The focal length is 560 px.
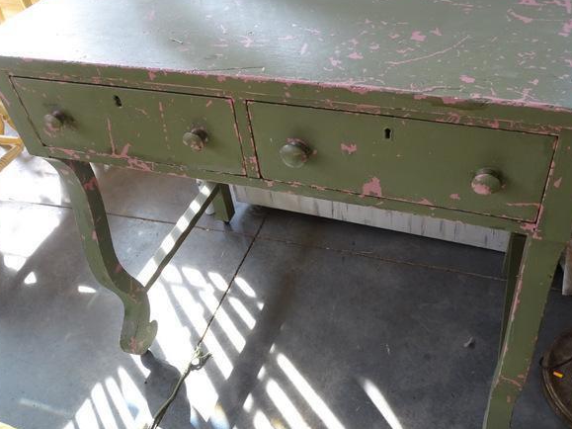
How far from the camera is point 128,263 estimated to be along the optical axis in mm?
1610

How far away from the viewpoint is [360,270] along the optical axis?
150 centimetres

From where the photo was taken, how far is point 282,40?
747 millimetres

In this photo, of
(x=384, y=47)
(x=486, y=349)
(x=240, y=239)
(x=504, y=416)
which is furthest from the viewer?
(x=240, y=239)

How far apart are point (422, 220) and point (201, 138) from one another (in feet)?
2.87

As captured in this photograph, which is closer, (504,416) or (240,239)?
(504,416)

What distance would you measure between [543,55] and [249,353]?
948 millimetres

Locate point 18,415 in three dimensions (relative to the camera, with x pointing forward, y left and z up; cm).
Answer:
(128, 60, -45)

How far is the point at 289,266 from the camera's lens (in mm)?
1537

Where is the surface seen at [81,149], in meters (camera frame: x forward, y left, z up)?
(0.91, 0.33, 0.10)

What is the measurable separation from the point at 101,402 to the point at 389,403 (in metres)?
0.64

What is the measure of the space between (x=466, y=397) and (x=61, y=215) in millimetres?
1313

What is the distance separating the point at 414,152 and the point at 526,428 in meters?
0.76

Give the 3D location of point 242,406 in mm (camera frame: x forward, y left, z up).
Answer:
(1244, 95, -422)

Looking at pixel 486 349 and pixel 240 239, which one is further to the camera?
pixel 240 239

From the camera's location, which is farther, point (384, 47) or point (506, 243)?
point (506, 243)

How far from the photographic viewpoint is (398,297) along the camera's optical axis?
1.42m

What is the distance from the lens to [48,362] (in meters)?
1.38

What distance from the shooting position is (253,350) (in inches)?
53.1

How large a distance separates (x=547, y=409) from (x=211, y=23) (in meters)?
1.01

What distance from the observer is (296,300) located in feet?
4.75

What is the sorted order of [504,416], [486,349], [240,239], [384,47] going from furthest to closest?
[240,239]
[486,349]
[504,416]
[384,47]

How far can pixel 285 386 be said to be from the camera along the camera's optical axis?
1269 millimetres
